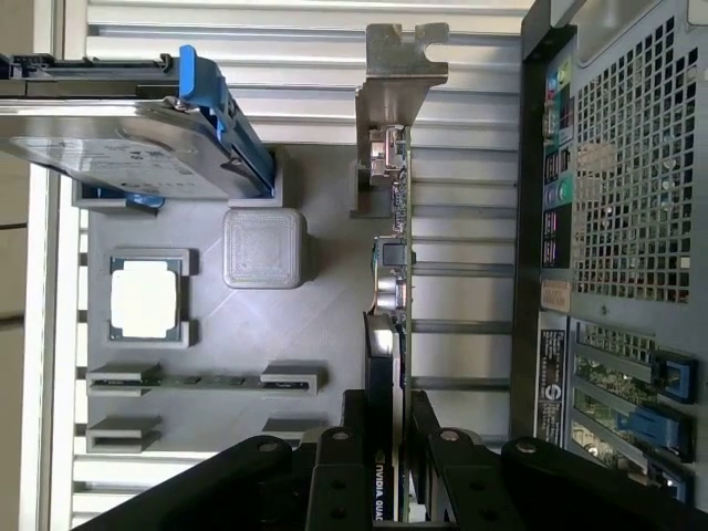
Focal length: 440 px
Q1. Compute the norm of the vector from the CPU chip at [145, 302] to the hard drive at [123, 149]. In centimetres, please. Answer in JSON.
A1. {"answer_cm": 12.3}

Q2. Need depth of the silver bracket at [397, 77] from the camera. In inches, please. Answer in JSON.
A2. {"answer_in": 4.8}

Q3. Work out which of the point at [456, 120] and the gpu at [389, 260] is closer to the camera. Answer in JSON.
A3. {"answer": "gpu at [389, 260]"}

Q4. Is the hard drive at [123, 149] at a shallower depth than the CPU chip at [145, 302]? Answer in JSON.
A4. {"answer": true}

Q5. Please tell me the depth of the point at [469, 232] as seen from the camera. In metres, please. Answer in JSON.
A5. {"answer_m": 0.297}

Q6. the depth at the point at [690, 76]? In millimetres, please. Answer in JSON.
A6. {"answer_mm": 155}

